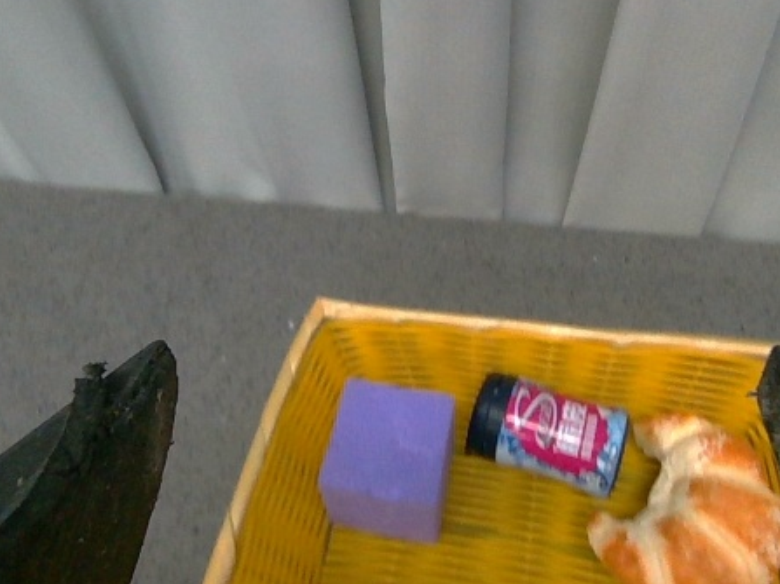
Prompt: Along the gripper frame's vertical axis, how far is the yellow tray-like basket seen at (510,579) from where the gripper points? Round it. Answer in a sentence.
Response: In the wrist view, the vertical jog that puts the tool tip in line with the yellow tray-like basket is 0.26m down.

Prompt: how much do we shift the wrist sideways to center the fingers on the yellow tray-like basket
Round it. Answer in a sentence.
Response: I need to move sideways to line up with the yellow tray-like basket, and the move is 0.05m to the right.

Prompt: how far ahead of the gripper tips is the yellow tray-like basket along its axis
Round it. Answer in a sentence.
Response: Along the tool axis, the yellow tray-like basket sits beyond the tool tip by 0.14m.

